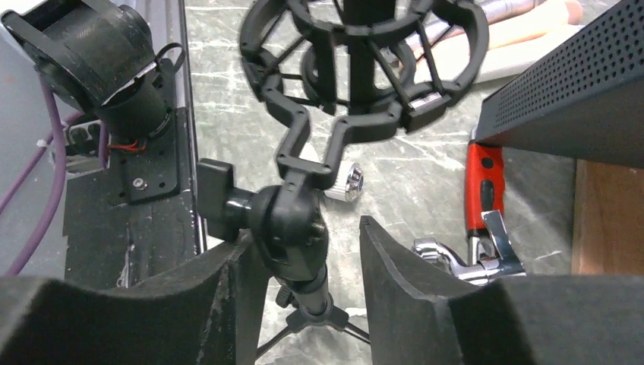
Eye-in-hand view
fingertips to the wooden board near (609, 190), forward component along the tool axis only? Use a full sentence.
Measured along the approach axis, the fingertips are short of the wooden board by 11.4 cm.
How big is the sideways gap from the hand to the wooden board, and which way? Use a full sentence.
The lateral move that lines the hand up with the wooden board is 27.5 cm to the right.
